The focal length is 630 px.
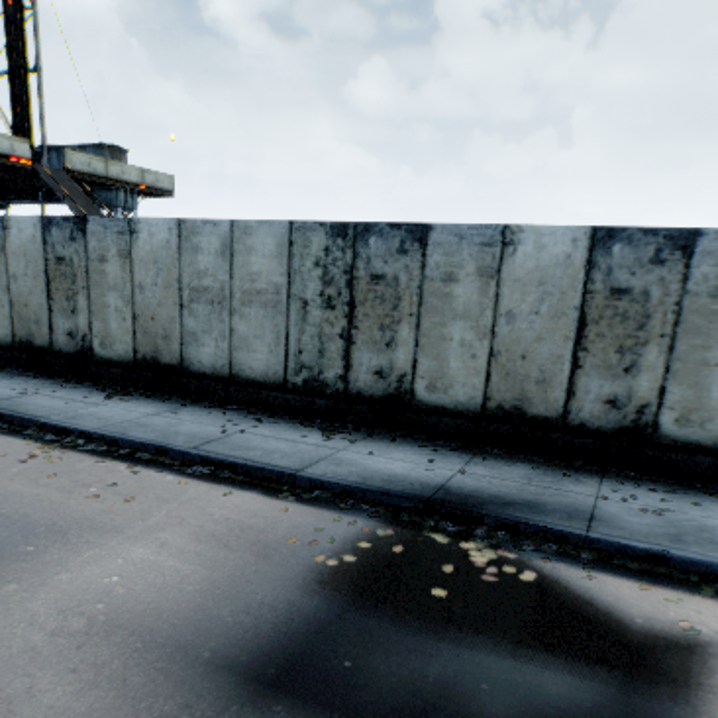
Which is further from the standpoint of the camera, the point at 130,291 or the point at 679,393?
the point at 130,291

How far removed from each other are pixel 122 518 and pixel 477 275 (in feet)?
20.8

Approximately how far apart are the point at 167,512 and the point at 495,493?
4.10 metres

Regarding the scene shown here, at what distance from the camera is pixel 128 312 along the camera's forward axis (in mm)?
13010

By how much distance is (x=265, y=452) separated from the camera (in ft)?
30.1

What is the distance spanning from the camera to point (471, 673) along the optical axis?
14.4ft

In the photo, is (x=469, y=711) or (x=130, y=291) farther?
(x=130, y=291)

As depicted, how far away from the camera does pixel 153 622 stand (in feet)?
15.5

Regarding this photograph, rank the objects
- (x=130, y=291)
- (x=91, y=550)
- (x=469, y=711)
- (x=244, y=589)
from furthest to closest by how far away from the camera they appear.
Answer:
(x=130, y=291) > (x=91, y=550) > (x=244, y=589) > (x=469, y=711)

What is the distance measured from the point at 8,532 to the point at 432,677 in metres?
4.66

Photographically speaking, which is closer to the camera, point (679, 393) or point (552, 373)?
point (679, 393)

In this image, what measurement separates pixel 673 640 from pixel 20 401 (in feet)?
36.4

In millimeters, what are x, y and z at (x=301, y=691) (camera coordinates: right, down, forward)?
(-403, 2307, 4025)

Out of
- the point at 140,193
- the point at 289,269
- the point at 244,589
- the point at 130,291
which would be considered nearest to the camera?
the point at 244,589

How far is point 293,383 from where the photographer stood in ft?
38.0

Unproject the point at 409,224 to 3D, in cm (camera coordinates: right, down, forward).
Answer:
(76, -203, 1048)

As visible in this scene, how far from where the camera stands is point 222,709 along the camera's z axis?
3777 millimetres

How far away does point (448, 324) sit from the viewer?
407 inches

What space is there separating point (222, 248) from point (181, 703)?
9.27 metres

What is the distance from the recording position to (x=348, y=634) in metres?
4.79

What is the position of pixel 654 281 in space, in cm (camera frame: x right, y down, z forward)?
(403, -98, 914)

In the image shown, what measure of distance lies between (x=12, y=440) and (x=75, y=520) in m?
3.75

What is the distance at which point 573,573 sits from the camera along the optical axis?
6242 millimetres
